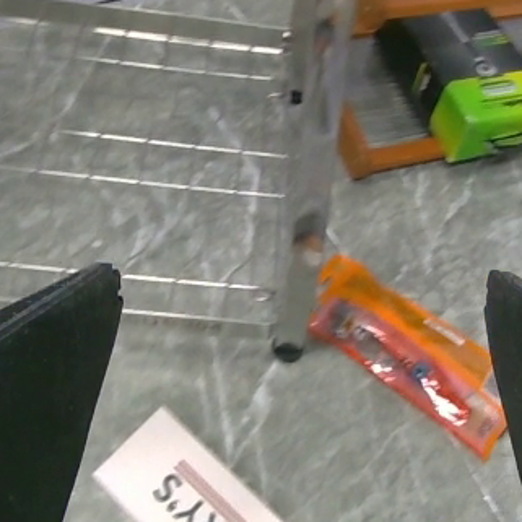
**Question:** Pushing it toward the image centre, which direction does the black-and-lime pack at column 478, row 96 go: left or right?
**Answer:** left

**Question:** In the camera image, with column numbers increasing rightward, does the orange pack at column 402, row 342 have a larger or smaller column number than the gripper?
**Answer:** larger

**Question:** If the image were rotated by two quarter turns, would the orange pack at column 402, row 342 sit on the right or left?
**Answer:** left

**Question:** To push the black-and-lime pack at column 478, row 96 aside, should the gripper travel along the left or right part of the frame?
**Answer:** right

